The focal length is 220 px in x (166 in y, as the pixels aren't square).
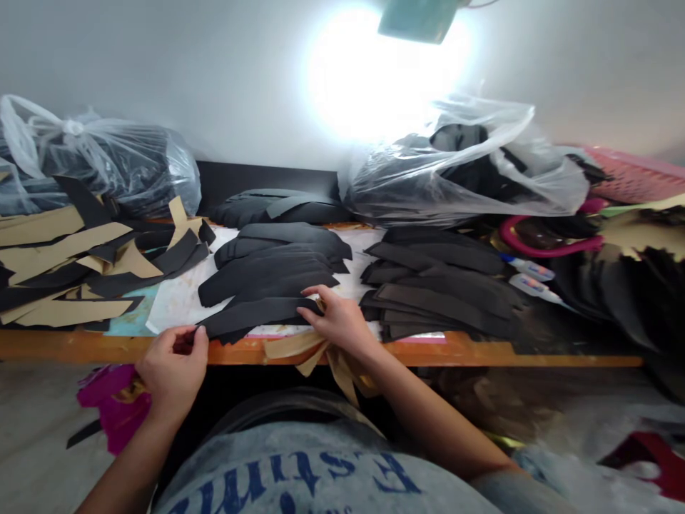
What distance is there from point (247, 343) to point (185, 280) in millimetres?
177

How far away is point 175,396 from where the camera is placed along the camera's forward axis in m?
0.220

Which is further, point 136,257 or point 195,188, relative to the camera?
point 195,188

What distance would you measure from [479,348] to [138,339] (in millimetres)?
550

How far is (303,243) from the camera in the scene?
427 mm

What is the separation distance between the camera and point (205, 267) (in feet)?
1.194

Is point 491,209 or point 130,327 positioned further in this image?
point 491,209

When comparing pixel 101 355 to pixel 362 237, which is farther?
pixel 362 237

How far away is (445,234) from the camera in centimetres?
54.1

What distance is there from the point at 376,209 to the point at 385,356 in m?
0.322

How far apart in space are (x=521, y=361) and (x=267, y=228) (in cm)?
53.1

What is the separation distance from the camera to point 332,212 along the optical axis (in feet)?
1.642

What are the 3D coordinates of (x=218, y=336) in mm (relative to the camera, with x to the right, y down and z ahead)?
(-186, 161, 306)

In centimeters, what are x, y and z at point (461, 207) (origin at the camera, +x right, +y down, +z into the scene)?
(17.4, -10.2, 39.9)

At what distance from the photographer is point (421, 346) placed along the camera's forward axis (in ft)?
1.353

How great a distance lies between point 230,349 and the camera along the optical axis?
0.309 meters

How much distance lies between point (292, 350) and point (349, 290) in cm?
16.6

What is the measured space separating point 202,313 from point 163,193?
0.297 metres

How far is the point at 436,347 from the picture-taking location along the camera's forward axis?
422mm

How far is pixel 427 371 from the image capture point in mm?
1172

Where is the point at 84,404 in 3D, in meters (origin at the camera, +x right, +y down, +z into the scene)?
(-0.855, 0.665, 0.575)
